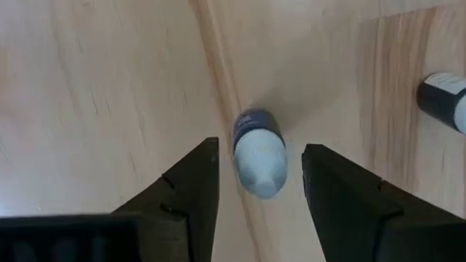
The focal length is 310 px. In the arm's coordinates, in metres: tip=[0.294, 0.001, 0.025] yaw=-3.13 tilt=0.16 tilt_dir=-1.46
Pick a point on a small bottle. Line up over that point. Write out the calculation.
Small bottle: pixel (259, 152)
Where the gripper would land: (265, 153)
Gap right in the picture ≈ -0.003 m
Gap up in the picture ≈ 0.005 m
Picture right, in the arm's axes = (cos(yaw), sin(yaw)) = (cos(-3.13), sin(-3.13)) = (-1.000, -0.012)
Picture up, in the arm's axes = (-sin(yaw), cos(yaw)) = (0.012, -1.000)
Move = gap right × picture right + gap up × picture up = -0.003 × (-1.000, -0.012) + 0.005 × (0.012, -1.000) = (0.003, -0.005) m
Target = tip + move = (0.294, 0.001) + (0.003, -0.005) = (0.297, -0.004) m
Length of the move = √(0.003² + (-0.005)²) = 0.006 m
Lined up already (within 0.02 m)? 0.006 < 0.02, so yes
